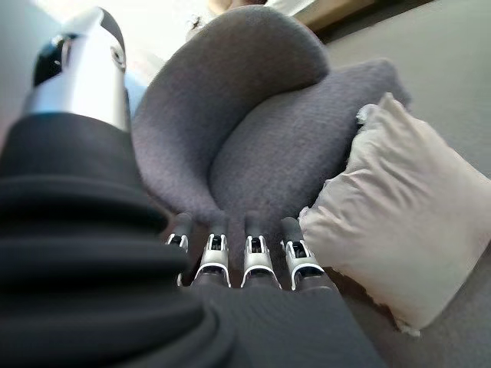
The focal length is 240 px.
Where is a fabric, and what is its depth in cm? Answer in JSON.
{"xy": [400, 222], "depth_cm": 44.3}
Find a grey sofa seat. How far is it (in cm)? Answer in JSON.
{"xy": [244, 126], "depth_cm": 94.5}
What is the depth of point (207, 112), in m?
1.00
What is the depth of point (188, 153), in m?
0.95
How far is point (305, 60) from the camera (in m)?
0.70
